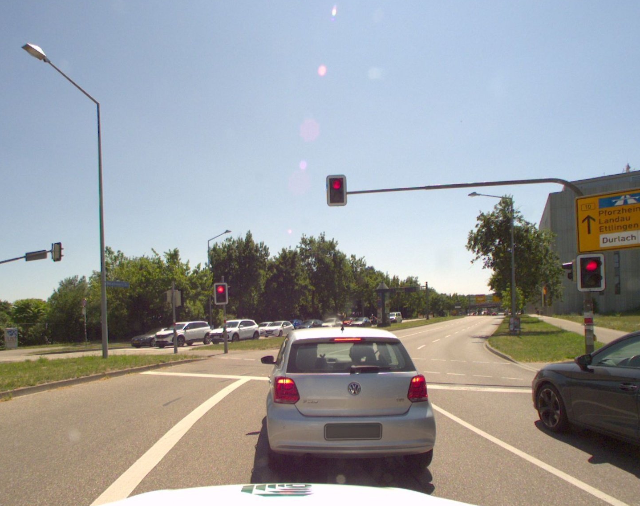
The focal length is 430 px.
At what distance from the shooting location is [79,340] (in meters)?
34.3

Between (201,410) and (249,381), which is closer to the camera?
(201,410)

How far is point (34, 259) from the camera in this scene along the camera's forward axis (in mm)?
22154

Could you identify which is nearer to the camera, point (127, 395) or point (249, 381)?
point (127, 395)

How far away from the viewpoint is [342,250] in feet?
205

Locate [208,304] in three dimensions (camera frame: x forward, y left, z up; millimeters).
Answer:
(43909, 11939, -5240)

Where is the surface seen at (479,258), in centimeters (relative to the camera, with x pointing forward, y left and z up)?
(3848, -1304, -64)

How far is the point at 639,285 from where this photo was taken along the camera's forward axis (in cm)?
8320

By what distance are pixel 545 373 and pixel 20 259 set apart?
25.5 meters

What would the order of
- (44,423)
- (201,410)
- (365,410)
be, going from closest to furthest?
(365,410) → (44,423) → (201,410)

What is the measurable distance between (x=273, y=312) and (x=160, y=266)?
26.8 meters

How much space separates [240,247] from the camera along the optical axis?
1756 inches

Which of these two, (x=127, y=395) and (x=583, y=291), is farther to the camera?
(x=583, y=291)

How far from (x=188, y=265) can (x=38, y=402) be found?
1153 inches

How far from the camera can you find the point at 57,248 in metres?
21.7

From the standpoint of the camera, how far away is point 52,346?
30.1 metres

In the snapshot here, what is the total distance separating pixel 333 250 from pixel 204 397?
55.7 metres

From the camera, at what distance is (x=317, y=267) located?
60.4 meters

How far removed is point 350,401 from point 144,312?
40843 mm

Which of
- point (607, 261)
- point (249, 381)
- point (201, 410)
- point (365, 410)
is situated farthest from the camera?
point (607, 261)

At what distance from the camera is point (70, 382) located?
9.75 meters

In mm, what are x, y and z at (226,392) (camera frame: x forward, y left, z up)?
(8746, 2032, -2919)

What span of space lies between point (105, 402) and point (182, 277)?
2773 centimetres
